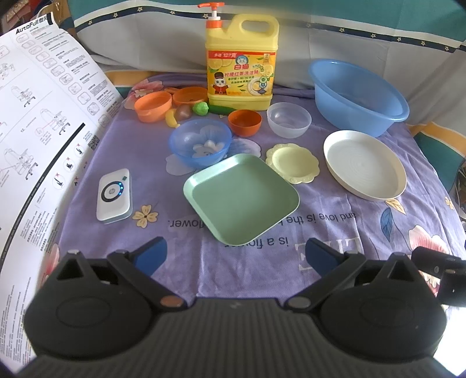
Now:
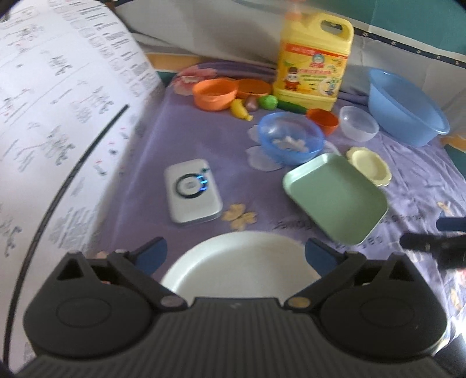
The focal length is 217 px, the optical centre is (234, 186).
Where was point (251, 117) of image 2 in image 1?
[178, 125]
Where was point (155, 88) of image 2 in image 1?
[113, 104]
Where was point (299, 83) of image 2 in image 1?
[227, 86]
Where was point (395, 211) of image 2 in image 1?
[313, 210]
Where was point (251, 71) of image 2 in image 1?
[192, 80]
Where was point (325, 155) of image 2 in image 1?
[237, 157]
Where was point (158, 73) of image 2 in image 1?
[117, 88]
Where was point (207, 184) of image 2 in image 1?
[123, 189]
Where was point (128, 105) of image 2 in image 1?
[84, 124]
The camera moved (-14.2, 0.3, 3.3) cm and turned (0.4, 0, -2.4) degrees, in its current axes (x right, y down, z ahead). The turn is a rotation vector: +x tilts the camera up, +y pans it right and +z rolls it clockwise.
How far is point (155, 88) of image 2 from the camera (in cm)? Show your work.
Match in image 1: (113, 104)
Lens distortion: too large to triangulate
Estimated depth ≈ 51.2 cm
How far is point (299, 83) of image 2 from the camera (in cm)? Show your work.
Match in image 1: (227, 86)
Lens distortion: too large to triangulate
Estimated depth ≈ 40.2 cm
